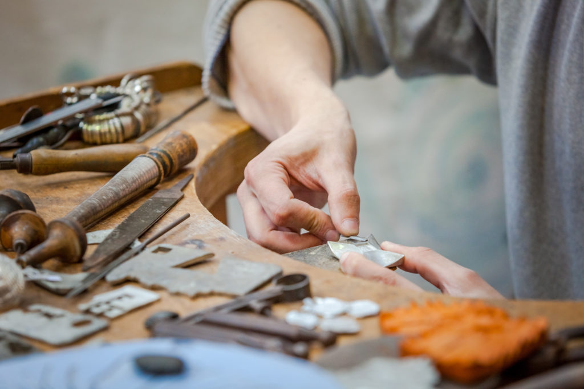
The camera sees the small metal rod located at (123, 259) at a depth of 64.0cm.
The scene depth at the rusty metal tool located at (246, 323) is 53.3cm.
Depth-wise, the metal file located at (136, 224) exceeds the sheet metal scrap located at (191, 279) by 10.1cm.
Along the depth axis, the surface at (281, 87) lies beyond the orange textured cloth located at (465, 337) by 46.1cm.
From the orange textured cloth located at (465, 337) to the rusty metal tool located at (246, 323) it is 13.7cm.
The surface at (38, 319) appears at a camera distance of 56.2cm.
In this image, the depth of the surface at (450, 273) is roughly 65.6cm.
The segment joining the metal file located at (136, 224) and the sheet metal scrap located at (191, 279) has a length of 12.2cm.
